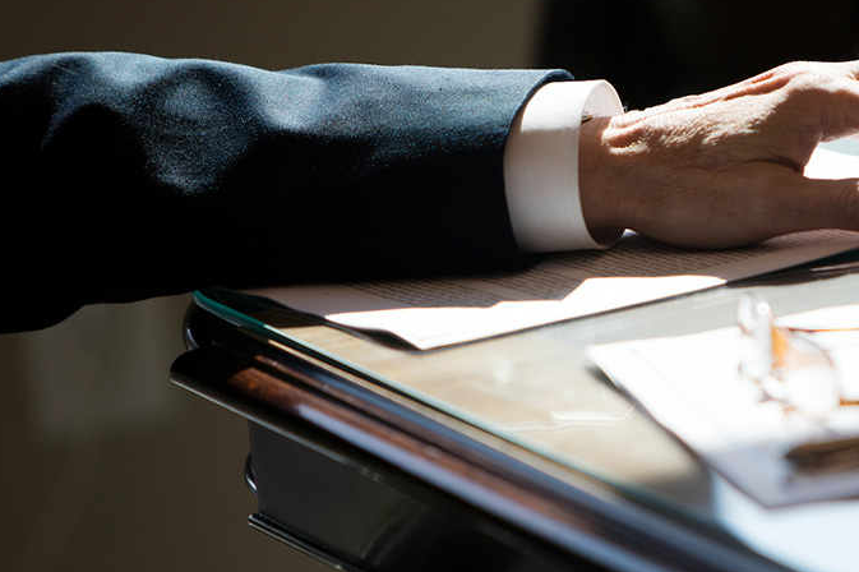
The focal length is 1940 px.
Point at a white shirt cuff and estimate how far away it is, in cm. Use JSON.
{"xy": [552, 165], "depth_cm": 79.5}
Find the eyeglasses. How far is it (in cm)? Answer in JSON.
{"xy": [826, 365], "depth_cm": 61.4}
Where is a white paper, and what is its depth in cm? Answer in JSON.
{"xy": [620, 273], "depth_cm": 77.5}
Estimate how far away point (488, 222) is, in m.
0.785
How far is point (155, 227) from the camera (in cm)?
79.7
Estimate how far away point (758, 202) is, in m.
0.781
